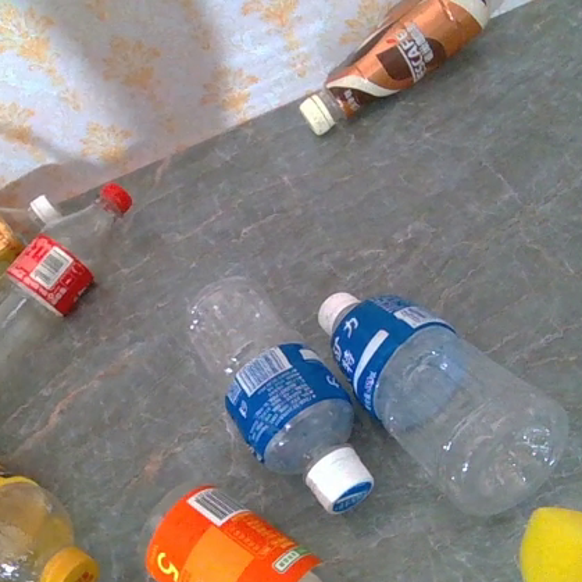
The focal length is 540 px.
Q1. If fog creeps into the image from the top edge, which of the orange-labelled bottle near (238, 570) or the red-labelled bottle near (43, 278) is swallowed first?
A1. The red-labelled bottle.

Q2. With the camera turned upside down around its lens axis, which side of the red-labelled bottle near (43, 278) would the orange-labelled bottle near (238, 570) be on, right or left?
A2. Left.

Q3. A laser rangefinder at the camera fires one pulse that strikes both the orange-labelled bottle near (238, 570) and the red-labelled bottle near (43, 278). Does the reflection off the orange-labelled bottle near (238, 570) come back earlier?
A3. Yes.

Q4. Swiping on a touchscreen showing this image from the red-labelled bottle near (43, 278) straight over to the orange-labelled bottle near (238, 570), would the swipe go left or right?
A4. Right.

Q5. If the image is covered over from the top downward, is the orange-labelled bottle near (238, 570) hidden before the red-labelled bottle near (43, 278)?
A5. No.

